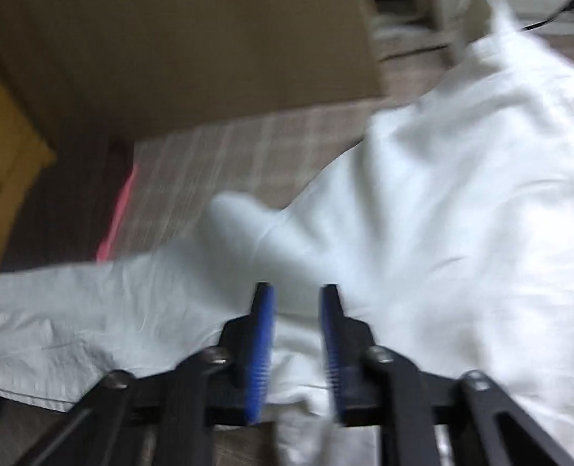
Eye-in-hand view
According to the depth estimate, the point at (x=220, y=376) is 7.7 cm from the camera.
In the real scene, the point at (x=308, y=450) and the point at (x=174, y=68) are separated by 35.2 cm, point to point.
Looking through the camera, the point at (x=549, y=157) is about 15.3 cm away.
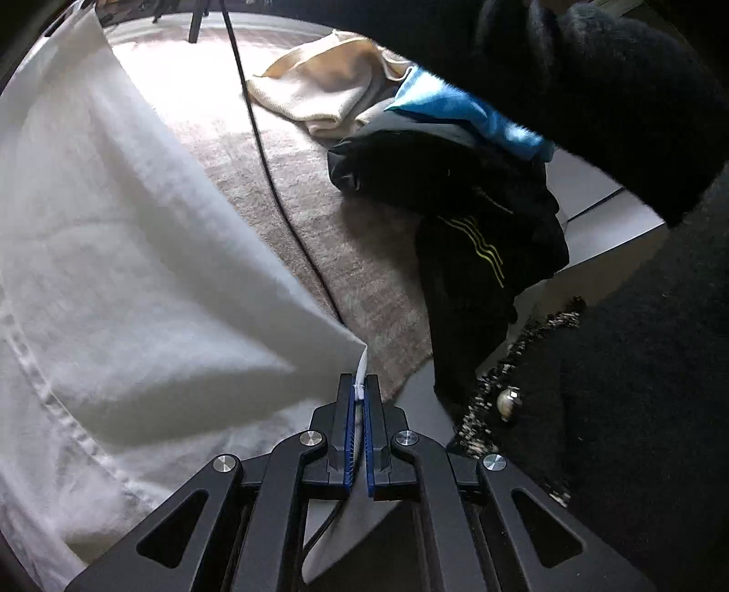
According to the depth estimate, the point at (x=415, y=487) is 6.3 cm from the camera.
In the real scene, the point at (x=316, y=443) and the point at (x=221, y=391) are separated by 7.9 cm, point to point.
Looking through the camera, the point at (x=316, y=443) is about 7.3 cm away.
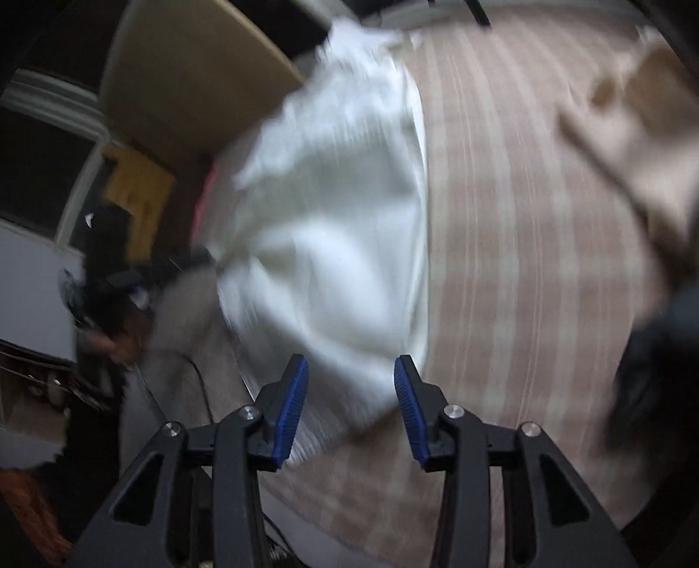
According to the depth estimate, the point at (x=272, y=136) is 31.0 cm from the camera.
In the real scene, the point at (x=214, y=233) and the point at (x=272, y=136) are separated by 20.8 cm, point to point.
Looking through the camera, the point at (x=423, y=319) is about 16.8 cm away.
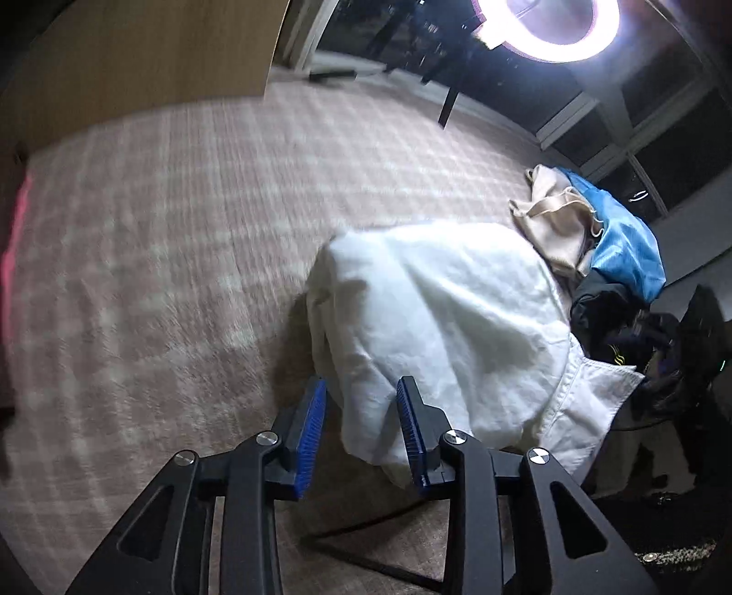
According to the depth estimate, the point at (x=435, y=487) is 6.2 cm from the camera.
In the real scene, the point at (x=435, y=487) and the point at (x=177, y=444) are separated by 17.6 cm, point to point.
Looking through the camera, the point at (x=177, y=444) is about 14.7 cm away.
